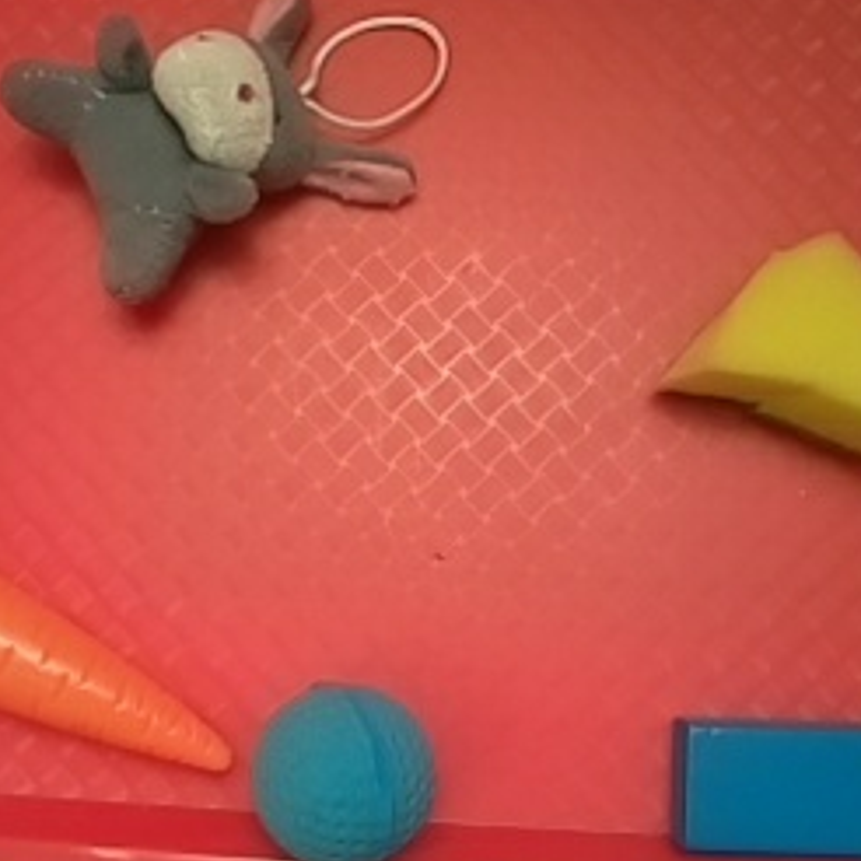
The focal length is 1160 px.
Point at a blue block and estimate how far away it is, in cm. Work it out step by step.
Pixel: (810, 792)
Edges: (813, 722), (813, 855)
Span in the image = 855 - 722 = 133 px
True span ≈ 3.1 cm
Depth = focal length · true span / span in the image = 1160 · 3.1 / 133 = 27.0 cm
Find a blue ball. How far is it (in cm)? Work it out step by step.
Pixel: (344, 778)
Edges: (253, 778), (432, 778)
Span in the image = 432 - 253 = 179 px
True span ≈ 4.0 cm
Depth = focal length · true span / span in the image = 1160 · 4.0 / 179 = 25.9 cm
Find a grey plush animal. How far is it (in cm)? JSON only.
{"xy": [187, 131], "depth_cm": 26.3}
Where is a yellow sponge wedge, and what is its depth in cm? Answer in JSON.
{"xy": [824, 358], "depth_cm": 26.3}
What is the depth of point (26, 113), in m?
0.264
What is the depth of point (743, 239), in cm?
28.7
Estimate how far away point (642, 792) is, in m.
0.279
